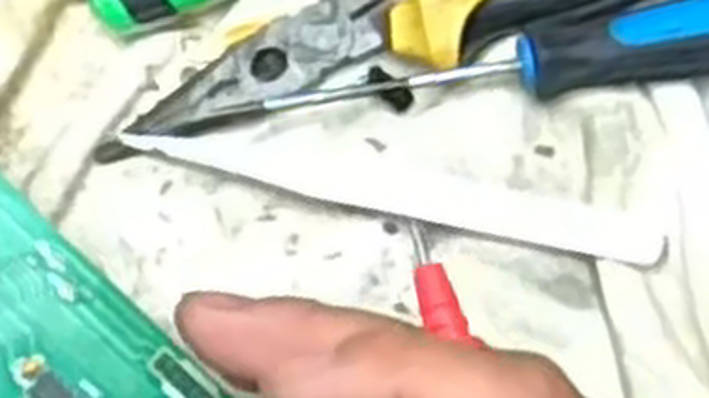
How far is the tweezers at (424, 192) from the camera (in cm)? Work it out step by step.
Opposite edges: (121, 134), (666, 251)
Actual size parallel to the image plane ≈ 13.2 cm
Size in the image = √((666 − 121)² + (251 − 134)²) = 557 px
Focal length ≈ 1480 px
Distance from the camera = focal length × actual size / size in the image = 1480 × 13.2 / 557 = 35.1 cm
